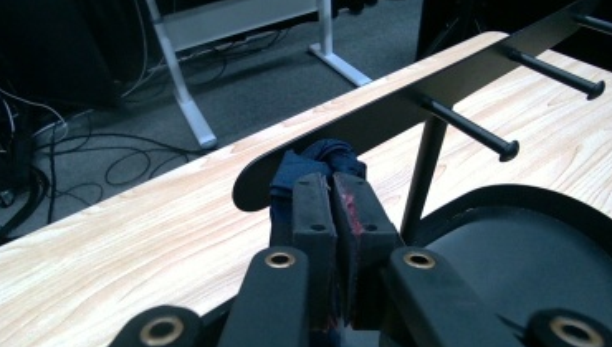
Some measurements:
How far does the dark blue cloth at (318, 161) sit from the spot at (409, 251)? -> 1.7 inches
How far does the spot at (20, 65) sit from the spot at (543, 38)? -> 72.4 inches
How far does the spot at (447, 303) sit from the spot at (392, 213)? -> 11.6 inches
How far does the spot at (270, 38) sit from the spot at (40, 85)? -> 45.2 inches
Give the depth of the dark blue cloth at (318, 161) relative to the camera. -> 4.3 inches
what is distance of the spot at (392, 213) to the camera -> 13.6 inches
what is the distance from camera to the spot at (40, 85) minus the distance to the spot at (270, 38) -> -22.0 inches
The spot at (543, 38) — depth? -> 7.6 inches
